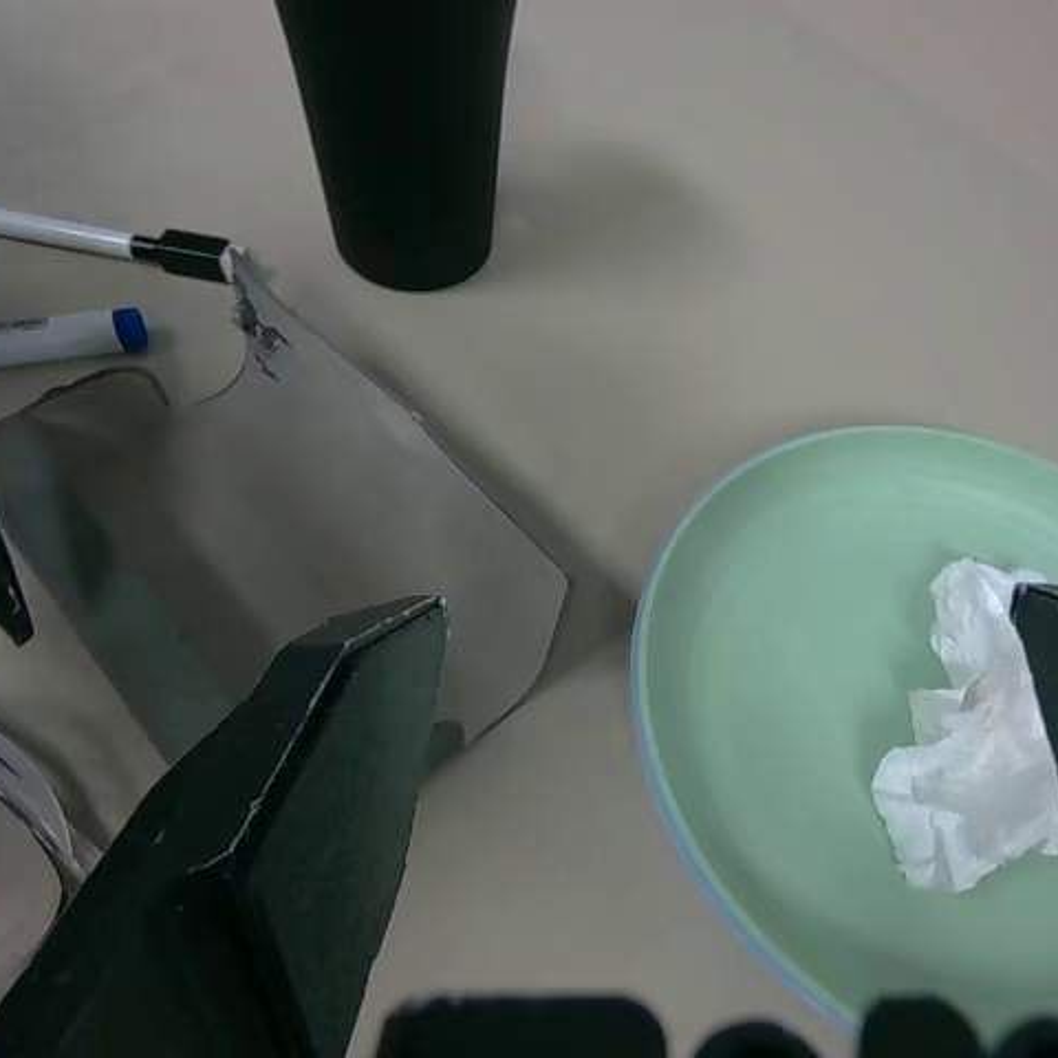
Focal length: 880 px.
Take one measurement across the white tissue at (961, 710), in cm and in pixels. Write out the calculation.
True span ≈ 8.9 cm
Opposite edges: (944, 569), (981, 875)
Span in the image = √((981 - 944)² + (875 - 569)²) = 308 px
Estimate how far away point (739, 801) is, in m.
0.224
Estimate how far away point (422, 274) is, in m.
0.314
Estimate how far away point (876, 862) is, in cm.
22.5
